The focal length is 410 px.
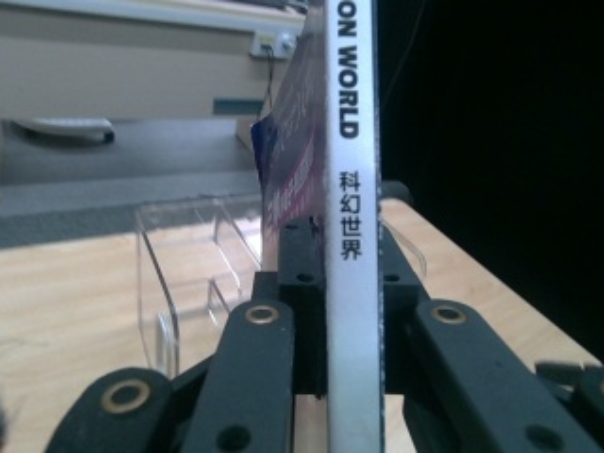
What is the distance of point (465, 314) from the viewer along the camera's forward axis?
0.242 feet

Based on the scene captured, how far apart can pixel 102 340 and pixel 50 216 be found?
1263 millimetres

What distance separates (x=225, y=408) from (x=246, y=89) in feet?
5.505

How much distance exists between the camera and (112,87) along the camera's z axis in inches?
54.63

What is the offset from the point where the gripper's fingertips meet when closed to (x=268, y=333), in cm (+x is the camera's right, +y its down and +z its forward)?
(-1.1, 1.0, -4.6)

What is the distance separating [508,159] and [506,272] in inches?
15.44

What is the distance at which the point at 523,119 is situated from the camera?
1.354 meters

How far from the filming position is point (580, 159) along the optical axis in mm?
1214

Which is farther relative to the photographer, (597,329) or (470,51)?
(470,51)

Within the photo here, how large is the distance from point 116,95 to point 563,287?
160.3cm

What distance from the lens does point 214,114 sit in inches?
63.70

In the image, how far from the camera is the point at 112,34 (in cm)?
129.1

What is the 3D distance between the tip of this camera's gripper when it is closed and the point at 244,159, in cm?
202.3

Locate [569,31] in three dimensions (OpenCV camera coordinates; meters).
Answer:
(0.773, -0.567, 1.208)

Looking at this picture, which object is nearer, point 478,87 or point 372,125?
point 372,125

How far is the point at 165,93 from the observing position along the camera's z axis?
148.1 cm

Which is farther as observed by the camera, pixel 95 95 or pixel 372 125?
pixel 95 95

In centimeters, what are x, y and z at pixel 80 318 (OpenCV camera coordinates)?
(-23.4, 9.7, 42.2)

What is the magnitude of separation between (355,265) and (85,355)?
0.407 meters

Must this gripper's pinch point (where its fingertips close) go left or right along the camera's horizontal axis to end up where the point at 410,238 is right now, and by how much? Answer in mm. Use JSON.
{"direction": "right", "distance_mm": 174}

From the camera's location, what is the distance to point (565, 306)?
1291 millimetres

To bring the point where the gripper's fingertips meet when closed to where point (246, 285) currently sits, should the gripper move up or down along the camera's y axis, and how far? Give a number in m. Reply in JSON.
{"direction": "down", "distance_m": 0.067}

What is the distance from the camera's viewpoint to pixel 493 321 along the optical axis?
564 millimetres

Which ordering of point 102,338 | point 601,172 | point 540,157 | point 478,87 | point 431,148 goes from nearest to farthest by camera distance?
point 102,338
point 601,172
point 540,157
point 478,87
point 431,148

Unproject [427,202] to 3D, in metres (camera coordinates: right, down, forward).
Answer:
(0.536, -0.101, 1.780)

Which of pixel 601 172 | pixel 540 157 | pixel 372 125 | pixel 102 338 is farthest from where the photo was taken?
pixel 540 157

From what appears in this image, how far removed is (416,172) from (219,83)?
2.978 feet
